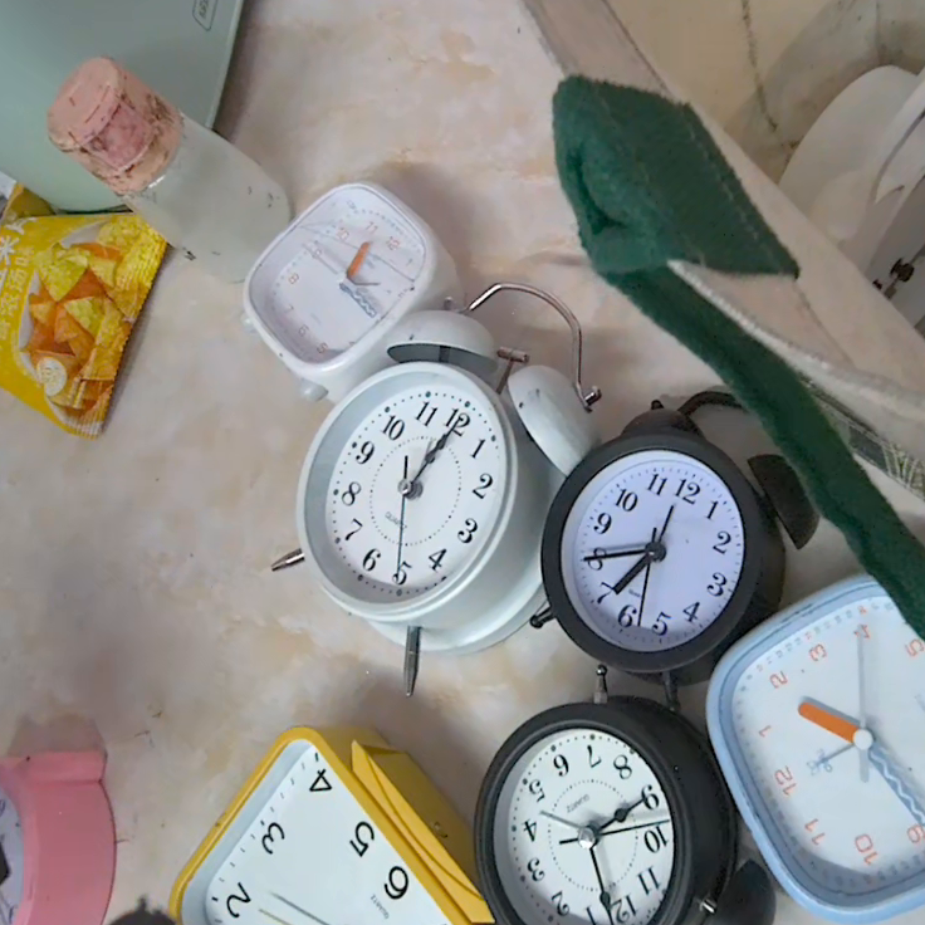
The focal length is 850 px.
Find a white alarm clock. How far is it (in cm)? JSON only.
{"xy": [353, 268], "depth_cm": 41.8}
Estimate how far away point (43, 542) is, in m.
0.492
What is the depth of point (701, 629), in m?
0.308
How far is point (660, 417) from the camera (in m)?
0.355
